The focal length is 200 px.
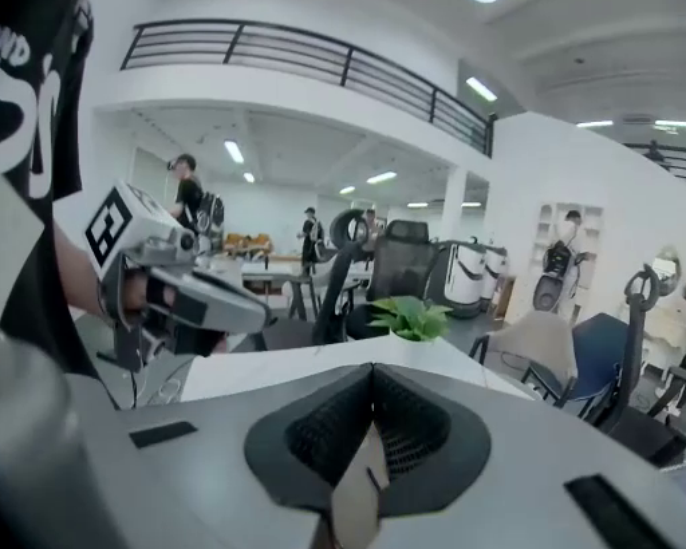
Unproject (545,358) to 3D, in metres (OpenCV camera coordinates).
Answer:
(0.971, 0.432, 0.656)

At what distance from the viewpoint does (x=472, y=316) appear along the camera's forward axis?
8.154 ft

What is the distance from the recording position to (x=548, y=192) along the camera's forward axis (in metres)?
1.960

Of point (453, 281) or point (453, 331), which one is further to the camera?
point (453, 281)

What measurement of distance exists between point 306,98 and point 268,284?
2233 millimetres

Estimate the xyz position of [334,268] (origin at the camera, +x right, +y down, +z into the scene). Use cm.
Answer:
(-3.1, -2.1, 70.9)

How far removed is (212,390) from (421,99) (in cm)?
395.2

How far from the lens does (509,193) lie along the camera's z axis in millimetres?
2616

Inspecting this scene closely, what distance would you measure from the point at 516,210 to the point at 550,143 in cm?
129.8

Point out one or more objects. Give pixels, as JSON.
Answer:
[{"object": "container", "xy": [354, 501]}]

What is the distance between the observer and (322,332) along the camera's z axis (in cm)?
83.8

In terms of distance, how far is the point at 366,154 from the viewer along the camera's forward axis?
12.134ft

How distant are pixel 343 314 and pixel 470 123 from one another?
13.948ft

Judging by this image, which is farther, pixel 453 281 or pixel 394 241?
pixel 453 281

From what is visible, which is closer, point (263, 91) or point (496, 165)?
point (263, 91)

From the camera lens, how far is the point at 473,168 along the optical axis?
2809mm

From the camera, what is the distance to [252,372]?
0.412 m

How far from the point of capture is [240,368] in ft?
1.368
